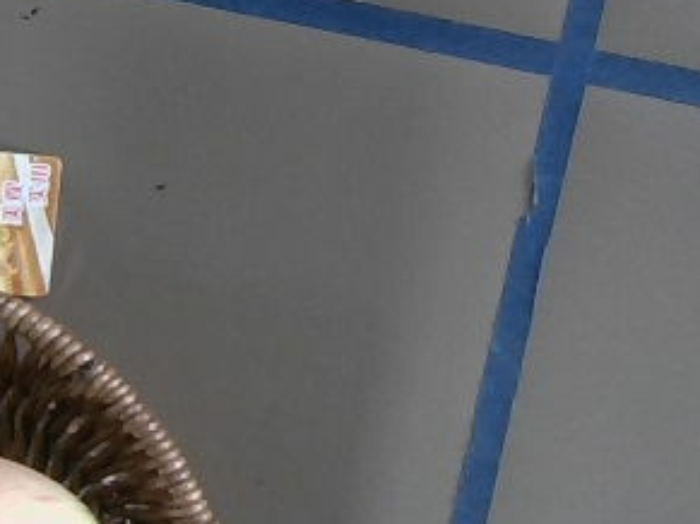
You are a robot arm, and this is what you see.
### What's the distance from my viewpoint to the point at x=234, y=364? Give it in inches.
13.1 in

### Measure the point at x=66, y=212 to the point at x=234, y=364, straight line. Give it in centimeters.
6.8 cm

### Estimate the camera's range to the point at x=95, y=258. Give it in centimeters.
33.4 cm

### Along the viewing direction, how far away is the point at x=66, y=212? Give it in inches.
13.1 in

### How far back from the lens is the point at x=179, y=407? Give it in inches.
13.2 in

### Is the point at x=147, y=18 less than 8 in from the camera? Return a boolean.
false

